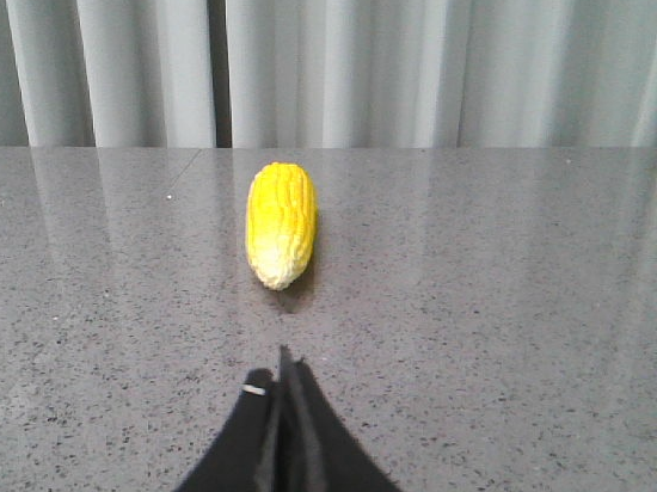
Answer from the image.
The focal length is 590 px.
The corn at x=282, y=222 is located 257 millimeters from the end effector's fingertips.
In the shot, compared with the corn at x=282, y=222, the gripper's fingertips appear lower.
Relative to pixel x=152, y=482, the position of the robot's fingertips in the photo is higher.
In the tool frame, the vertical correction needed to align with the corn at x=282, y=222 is 42 millimeters down.
